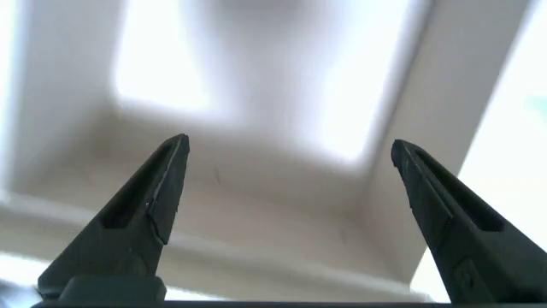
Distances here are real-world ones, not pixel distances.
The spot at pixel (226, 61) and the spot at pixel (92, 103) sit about 15 centimeters from each other.
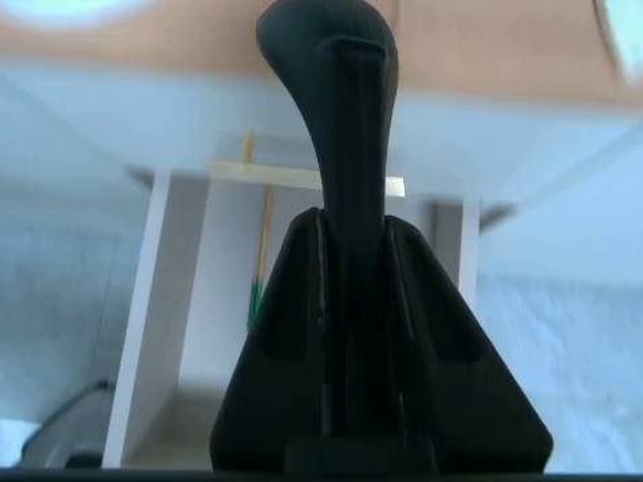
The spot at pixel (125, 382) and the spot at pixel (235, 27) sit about 38 centimeters from each other.
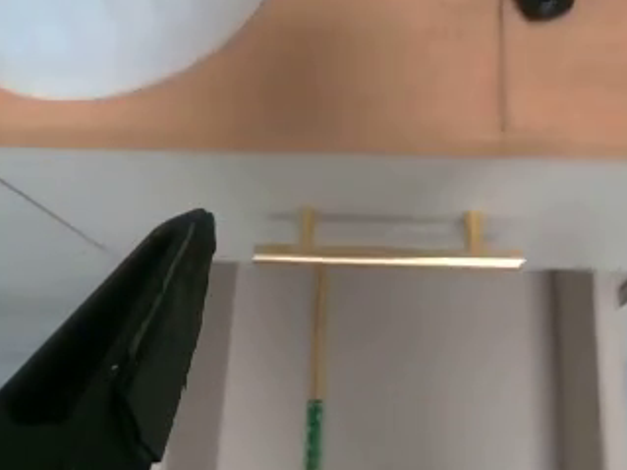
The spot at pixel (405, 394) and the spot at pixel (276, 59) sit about 42 centimeters from each other.
